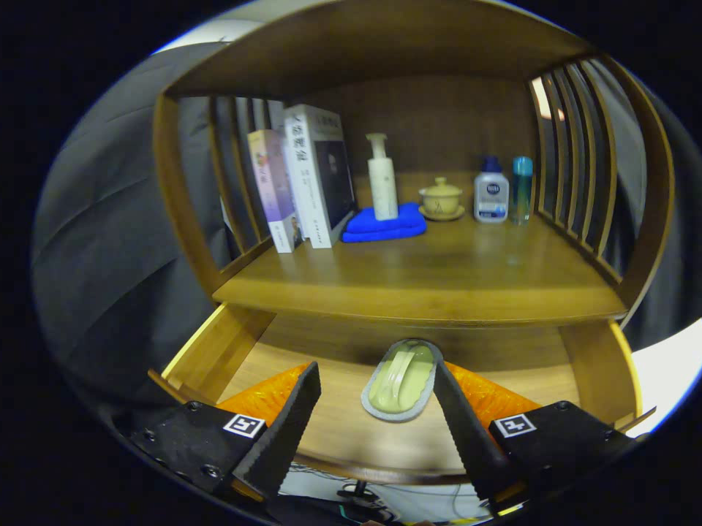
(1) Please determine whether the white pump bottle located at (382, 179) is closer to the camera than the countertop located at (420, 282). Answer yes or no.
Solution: no
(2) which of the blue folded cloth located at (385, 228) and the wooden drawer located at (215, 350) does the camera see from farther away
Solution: the blue folded cloth
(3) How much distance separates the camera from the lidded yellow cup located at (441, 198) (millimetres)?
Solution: 384 millimetres
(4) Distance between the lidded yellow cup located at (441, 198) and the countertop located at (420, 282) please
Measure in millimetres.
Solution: 215 millimetres
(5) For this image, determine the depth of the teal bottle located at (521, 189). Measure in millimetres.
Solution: 327 millimetres
